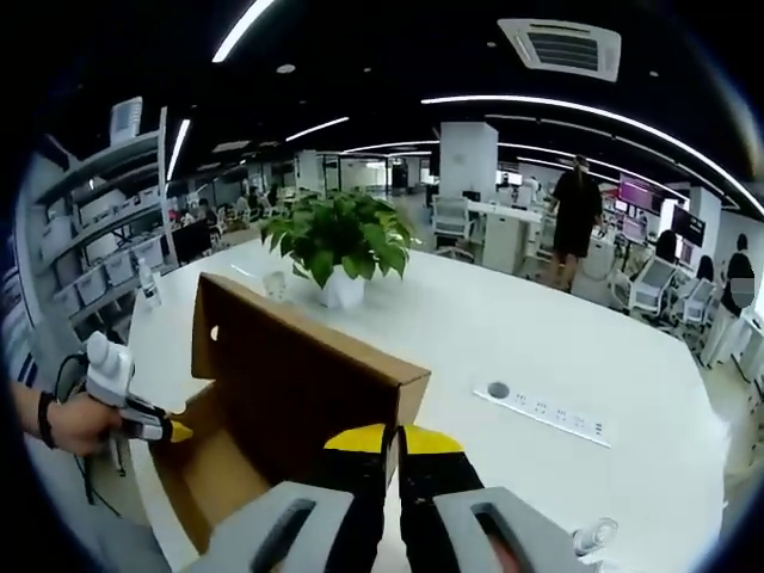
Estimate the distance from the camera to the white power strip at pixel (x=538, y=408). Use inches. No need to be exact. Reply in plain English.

The depth at the white power strip at pixel (x=538, y=408) is 14 in.

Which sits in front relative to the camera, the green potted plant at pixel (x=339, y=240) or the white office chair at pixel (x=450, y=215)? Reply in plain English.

Between the green potted plant at pixel (x=339, y=240) and the white office chair at pixel (x=450, y=215), the one more in the foreground is the green potted plant.

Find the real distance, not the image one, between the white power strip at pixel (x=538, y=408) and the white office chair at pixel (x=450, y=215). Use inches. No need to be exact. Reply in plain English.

The direct distance between the white power strip at pixel (x=538, y=408) and the white office chair at pixel (x=450, y=215) works out to 121 in.

